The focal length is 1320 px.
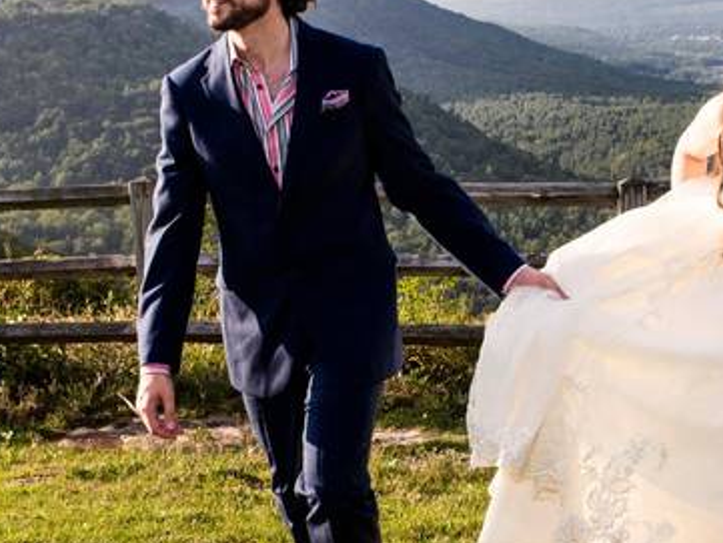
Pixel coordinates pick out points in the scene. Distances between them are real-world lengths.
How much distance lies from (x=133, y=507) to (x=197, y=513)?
31cm

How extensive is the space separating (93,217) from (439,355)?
34748 mm

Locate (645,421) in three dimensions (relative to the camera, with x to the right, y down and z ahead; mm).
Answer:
(823, 435, 3807)

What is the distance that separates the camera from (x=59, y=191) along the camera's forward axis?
7.99m

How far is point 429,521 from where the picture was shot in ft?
18.6

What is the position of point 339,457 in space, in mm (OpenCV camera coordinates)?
(-60, 512, 3629)

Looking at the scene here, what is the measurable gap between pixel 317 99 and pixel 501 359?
3.00 feet

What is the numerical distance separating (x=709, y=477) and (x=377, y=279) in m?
1.11

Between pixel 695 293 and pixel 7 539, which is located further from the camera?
pixel 7 539

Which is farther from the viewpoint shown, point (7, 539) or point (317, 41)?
point (7, 539)

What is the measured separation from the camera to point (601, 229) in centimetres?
416

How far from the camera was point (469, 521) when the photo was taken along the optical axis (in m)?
5.66

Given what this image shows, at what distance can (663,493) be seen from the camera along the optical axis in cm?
383

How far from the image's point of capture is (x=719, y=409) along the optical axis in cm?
374

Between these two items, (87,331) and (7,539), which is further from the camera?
(87,331)

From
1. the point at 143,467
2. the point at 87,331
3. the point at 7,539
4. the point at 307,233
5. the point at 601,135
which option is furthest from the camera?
the point at 601,135

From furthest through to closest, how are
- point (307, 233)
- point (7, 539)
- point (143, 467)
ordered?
point (143, 467) → point (7, 539) → point (307, 233)

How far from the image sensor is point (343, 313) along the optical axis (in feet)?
11.9

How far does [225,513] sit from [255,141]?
275 cm

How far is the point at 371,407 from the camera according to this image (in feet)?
12.2

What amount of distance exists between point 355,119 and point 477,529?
2.50 metres

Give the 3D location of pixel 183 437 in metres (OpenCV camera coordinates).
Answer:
(-0.99, 0.92, 7.34)

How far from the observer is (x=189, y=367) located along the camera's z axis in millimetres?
8183
